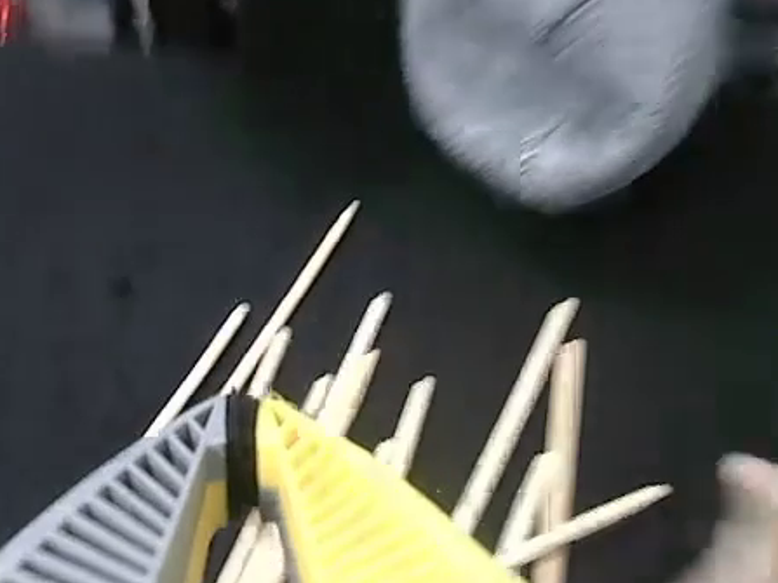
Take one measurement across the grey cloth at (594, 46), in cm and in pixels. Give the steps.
Real size ≈ 14.2 cm
Edge pixels: (402, 46), (728, 46)
Size in the image = 728 − 402 = 326 px
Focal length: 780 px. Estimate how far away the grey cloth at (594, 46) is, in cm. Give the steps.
Distance from the camera = focal length × real size / size in the image = 780 × 14.2 / 326 = 34.0 cm
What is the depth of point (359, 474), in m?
0.114
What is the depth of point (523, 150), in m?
0.356
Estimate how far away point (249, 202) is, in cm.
39.7
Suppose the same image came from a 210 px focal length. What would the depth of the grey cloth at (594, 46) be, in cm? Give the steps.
Distance from the camera = focal length × real size / size in the image = 210 × 14.2 / 326 = 9.1 cm
